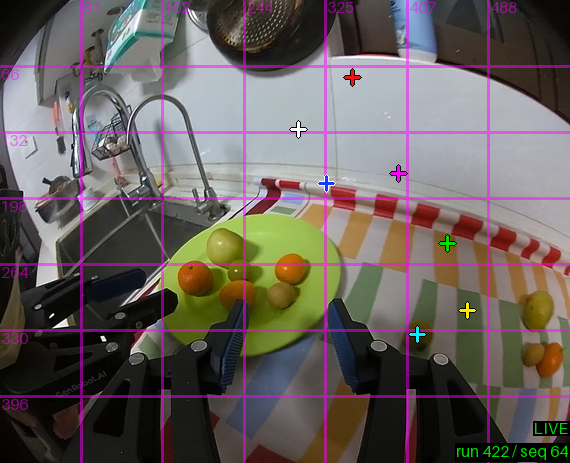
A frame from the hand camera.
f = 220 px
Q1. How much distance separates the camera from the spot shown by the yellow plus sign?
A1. 7.0 inches

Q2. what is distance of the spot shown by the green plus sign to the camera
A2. 10.2 inches

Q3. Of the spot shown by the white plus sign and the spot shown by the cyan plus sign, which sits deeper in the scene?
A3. the spot shown by the white plus sign

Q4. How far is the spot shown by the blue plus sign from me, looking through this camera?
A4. 13.6 inches

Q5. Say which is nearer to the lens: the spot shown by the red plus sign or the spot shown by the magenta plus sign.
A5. the spot shown by the red plus sign

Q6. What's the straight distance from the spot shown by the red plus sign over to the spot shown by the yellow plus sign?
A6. 13.0 inches

